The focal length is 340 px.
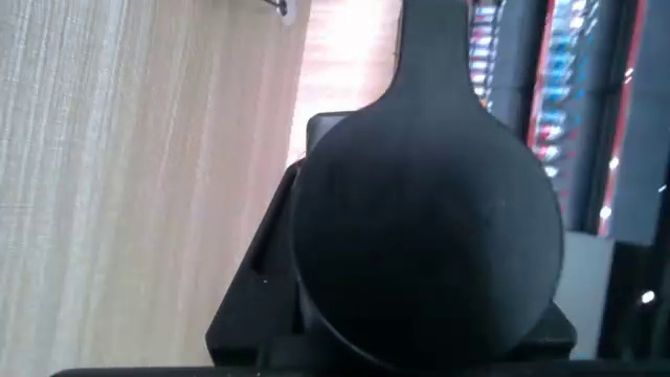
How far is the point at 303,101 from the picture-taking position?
560mm

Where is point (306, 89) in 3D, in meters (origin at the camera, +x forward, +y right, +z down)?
(0.561, -0.046, -0.161)

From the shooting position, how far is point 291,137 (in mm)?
560

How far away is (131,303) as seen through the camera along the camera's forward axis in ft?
1.14

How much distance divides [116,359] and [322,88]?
0.44 metres

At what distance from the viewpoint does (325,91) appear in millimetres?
551

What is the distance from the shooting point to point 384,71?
0.52 metres

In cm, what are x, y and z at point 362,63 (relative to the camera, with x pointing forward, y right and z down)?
(53.4, 4.4, -19.5)

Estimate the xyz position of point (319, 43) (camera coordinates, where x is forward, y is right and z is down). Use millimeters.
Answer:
(561, -24, -237)

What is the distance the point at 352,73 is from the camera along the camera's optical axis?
1.767 ft

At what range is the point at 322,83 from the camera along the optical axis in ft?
1.81

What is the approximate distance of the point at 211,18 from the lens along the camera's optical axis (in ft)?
1.24

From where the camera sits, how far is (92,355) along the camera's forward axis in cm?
31.9
